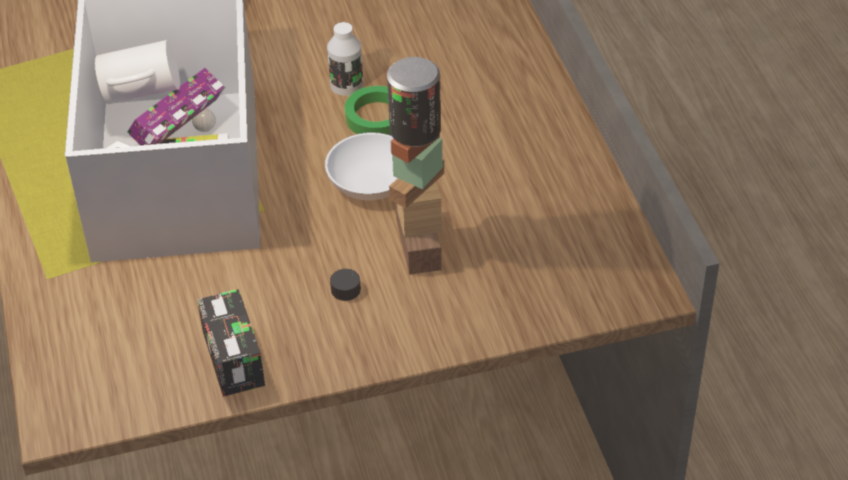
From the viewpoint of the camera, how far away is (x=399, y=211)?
2440 mm

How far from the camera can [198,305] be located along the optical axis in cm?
231.6

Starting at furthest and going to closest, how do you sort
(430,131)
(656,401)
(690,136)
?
(690,136), (656,401), (430,131)

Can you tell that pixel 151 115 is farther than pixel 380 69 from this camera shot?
No

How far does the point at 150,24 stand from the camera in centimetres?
262.5

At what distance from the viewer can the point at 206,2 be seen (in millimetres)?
2605

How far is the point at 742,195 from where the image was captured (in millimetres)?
3559

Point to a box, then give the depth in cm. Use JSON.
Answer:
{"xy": [231, 342], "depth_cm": 225.8}

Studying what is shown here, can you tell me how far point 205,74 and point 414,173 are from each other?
47.8 cm

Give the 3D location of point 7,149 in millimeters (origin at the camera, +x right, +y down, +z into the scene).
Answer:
(-686, -149, 2660)

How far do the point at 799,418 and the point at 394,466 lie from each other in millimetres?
788

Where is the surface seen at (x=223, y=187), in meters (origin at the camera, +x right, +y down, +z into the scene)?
(-0.297, -0.078, 2.391)

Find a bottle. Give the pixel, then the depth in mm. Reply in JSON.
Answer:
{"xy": [345, 61], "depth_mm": 2688}

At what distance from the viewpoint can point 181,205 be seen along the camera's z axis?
7.900 feet

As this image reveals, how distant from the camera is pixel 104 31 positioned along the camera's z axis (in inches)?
103.36

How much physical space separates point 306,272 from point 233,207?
0.148 meters

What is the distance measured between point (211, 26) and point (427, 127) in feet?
1.785

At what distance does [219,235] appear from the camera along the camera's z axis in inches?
96.85

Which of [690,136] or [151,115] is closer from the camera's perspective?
[151,115]
